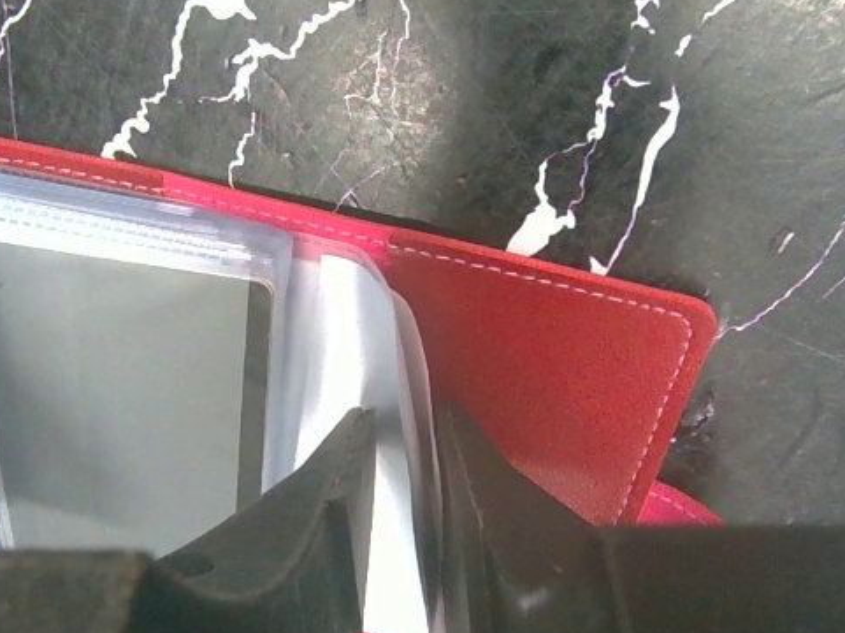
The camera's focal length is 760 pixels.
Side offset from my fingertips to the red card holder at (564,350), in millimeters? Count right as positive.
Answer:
35
